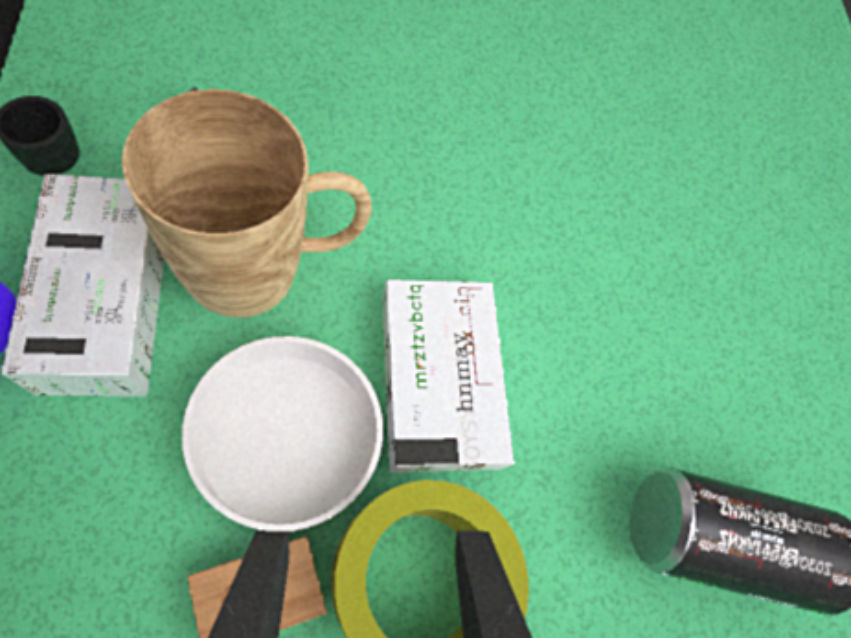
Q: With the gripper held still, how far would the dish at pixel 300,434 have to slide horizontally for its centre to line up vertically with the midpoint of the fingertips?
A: 7.8 centimetres
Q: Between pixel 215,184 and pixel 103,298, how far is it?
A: 10.6 centimetres
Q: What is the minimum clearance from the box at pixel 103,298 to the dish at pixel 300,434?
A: 3.4 centimetres
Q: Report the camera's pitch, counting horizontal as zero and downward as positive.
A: 64°
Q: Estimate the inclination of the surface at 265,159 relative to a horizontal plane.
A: 88°
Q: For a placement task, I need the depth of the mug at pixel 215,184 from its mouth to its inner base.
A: 11.9 centimetres
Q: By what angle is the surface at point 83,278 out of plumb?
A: 90°
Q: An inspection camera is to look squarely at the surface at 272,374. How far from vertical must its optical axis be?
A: 0°
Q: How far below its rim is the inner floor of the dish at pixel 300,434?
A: 2.6 centimetres
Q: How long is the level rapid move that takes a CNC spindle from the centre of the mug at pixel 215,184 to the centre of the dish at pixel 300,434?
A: 13.0 centimetres
